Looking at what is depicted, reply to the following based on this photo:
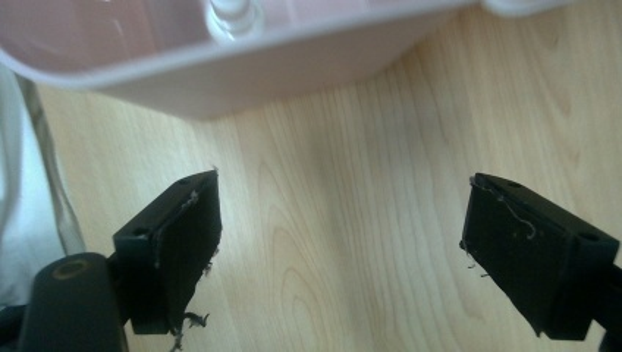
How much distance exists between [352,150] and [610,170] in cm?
19.7

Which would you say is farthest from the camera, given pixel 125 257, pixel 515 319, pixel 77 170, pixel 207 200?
pixel 515 319

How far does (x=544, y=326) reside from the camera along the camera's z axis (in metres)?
0.07

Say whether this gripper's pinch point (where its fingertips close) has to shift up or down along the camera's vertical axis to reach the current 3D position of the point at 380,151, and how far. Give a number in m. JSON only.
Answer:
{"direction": "up", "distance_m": 0.023}

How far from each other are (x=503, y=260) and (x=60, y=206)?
0.950 feet

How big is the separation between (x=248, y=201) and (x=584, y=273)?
0.18m

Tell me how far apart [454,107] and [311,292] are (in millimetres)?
164

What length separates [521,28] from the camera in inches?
8.86

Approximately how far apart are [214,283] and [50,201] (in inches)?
5.55

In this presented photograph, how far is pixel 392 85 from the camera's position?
22.0 centimetres

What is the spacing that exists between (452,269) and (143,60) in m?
0.26

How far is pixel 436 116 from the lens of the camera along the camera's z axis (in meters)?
0.22

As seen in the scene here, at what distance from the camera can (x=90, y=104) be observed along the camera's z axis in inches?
8.03

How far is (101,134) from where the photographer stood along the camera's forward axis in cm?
20.5

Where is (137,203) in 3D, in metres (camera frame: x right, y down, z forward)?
(-0.114, 0.018, 0.209)

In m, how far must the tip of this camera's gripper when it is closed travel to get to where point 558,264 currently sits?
0.06

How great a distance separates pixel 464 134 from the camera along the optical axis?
22.6cm

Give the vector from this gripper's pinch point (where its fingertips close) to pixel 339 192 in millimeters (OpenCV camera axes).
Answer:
(11, 5, 108)

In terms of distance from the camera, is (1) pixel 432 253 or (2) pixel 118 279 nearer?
(2) pixel 118 279

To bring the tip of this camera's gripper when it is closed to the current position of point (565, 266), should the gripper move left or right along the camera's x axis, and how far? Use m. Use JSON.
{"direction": "right", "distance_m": 0.042}

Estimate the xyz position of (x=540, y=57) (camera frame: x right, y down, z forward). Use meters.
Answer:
(0.165, -0.085, 0.227)

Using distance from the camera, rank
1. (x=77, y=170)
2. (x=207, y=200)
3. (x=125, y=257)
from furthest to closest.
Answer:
(x=77, y=170) > (x=207, y=200) > (x=125, y=257)

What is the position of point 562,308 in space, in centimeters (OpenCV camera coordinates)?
(5.2, 2.8, 6.6)

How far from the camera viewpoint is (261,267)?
21.9 cm

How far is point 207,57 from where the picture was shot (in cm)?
9.3

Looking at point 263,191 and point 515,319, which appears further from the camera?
point 515,319

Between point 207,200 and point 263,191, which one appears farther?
point 263,191
